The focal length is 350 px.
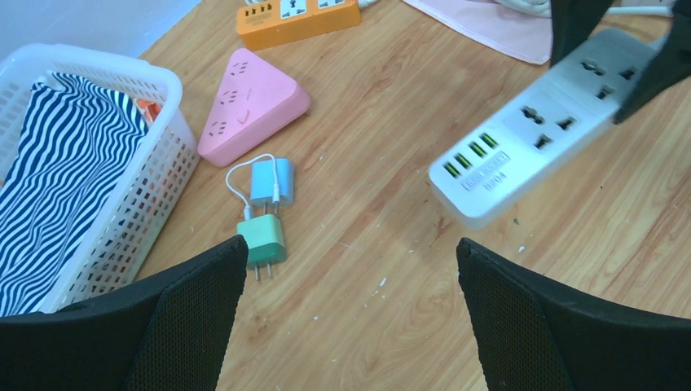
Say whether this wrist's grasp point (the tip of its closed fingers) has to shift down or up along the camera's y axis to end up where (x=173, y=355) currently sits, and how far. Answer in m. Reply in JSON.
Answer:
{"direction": "down", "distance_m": 0.022}

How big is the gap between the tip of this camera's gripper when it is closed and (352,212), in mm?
206

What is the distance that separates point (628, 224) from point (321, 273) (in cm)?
27.3

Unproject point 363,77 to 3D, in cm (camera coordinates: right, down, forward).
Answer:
(1.4, -14.3, 41.6)

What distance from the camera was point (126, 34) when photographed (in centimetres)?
50.7

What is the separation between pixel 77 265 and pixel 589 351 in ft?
1.11

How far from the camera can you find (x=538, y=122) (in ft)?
0.74

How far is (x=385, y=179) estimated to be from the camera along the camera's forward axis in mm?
361

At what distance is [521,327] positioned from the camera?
9.1cm

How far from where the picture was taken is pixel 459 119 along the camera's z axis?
14.50 inches

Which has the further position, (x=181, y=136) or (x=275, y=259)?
(x=181, y=136)

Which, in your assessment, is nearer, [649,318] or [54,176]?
[649,318]

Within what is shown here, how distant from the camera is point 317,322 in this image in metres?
0.32

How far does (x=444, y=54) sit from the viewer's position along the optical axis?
40.3 centimetres

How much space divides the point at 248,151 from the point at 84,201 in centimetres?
17.3

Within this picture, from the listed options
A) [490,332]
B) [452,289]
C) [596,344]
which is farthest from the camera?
[452,289]

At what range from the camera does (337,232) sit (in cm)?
35.0

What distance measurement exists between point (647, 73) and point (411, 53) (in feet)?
0.87

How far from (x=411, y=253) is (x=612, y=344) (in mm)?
269

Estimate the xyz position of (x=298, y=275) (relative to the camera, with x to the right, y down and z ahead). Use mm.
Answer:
(-52, 74, 342)

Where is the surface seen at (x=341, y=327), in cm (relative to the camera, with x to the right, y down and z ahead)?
(-1.0, 11.5, 31.6)

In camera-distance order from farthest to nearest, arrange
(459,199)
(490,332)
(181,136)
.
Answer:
(181,136) → (459,199) → (490,332)

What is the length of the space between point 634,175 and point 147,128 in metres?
0.48

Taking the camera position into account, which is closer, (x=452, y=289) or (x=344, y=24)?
(x=452, y=289)

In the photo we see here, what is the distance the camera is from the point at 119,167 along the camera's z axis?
0.38m

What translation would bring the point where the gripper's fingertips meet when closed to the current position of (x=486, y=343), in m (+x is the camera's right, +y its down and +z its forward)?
(0.045, 0.029, -0.034)

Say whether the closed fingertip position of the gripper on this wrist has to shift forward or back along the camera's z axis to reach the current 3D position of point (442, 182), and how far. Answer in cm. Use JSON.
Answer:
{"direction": "forward", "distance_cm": 8.1}
